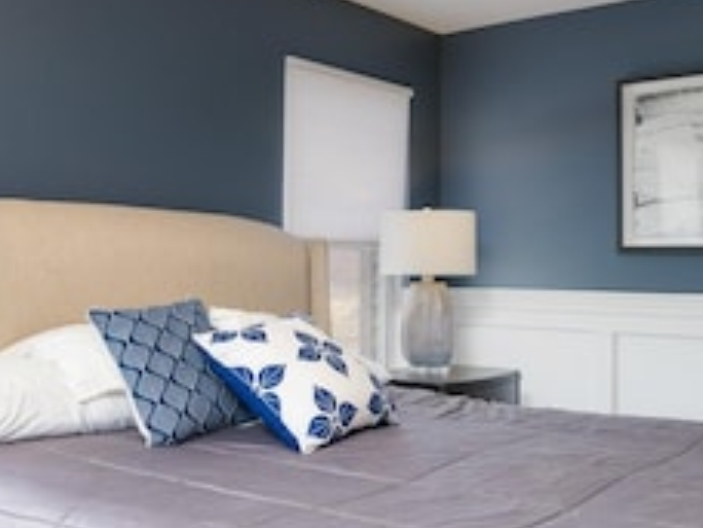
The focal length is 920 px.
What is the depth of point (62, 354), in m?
2.54
